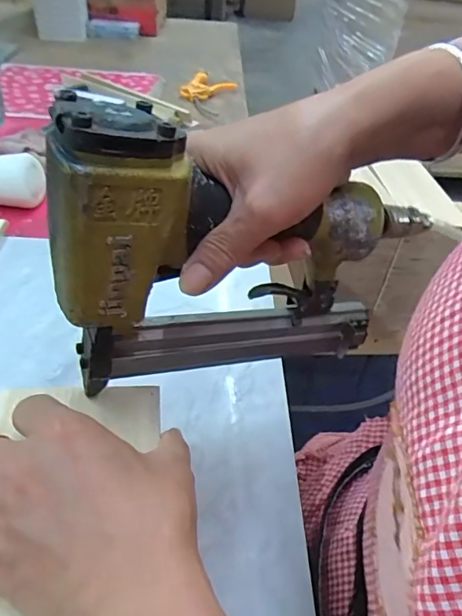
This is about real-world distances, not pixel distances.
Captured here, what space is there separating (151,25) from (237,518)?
1.398 m

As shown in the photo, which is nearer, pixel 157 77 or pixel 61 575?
pixel 61 575

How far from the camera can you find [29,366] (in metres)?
0.401

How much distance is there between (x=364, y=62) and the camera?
2.445 metres

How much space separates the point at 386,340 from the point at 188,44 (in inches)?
38.59

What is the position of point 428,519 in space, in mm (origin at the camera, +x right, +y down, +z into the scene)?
(62, 66, 151)

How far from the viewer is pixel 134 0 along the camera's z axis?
127.5 cm

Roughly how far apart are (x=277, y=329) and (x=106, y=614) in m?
0.203

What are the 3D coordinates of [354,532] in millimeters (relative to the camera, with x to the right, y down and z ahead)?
(77, 140, 302)

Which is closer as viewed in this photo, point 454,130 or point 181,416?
point 454,130

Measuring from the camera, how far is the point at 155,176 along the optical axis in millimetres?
212

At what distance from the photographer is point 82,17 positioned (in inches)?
49.00

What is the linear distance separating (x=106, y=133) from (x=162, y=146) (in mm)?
24

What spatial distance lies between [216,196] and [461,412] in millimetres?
158

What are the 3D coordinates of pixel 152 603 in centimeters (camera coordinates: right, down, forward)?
(-2.9, 10.7, 17.4)

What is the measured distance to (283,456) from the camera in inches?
14.11

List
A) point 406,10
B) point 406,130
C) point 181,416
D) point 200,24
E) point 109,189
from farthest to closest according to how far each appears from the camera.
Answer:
point 406,10 → point 200,24 → point 181,416 → point 406,130 → point 109,189

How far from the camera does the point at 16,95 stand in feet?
2.976

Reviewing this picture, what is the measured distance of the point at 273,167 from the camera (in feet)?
0.767

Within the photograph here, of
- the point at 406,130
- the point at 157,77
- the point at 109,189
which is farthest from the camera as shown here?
the point at 157,77

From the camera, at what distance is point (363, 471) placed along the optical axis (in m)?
0.342

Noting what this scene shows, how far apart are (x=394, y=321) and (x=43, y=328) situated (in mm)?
629

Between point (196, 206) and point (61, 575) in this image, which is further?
point (196, 206)
